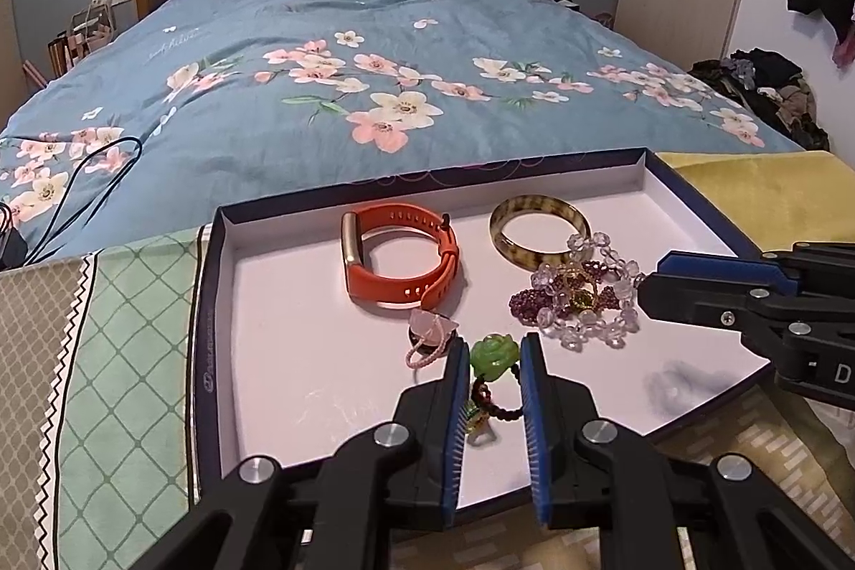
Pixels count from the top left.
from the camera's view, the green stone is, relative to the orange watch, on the right.
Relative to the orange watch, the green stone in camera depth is closer.
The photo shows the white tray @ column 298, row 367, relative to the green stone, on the left.
